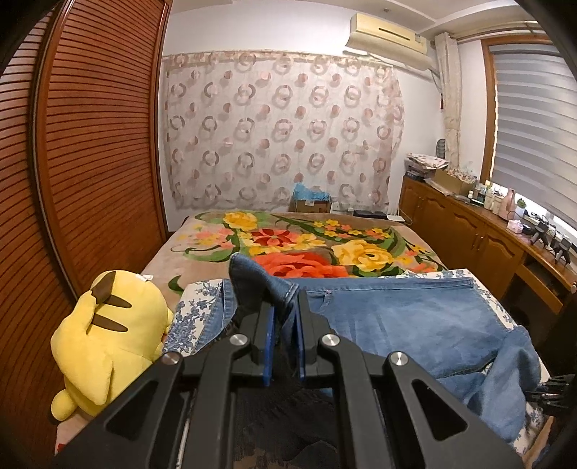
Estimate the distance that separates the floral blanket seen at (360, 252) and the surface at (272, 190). 1.21 m
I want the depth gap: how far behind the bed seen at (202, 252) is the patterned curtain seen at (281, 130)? 0.87 m
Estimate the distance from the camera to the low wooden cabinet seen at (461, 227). 1.27 m
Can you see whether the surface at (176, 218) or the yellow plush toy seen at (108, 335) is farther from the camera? the surface at (176, 218)
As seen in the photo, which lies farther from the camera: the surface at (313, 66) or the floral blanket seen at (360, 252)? the surface at (313, 66)
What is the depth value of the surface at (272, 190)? 2.02 m
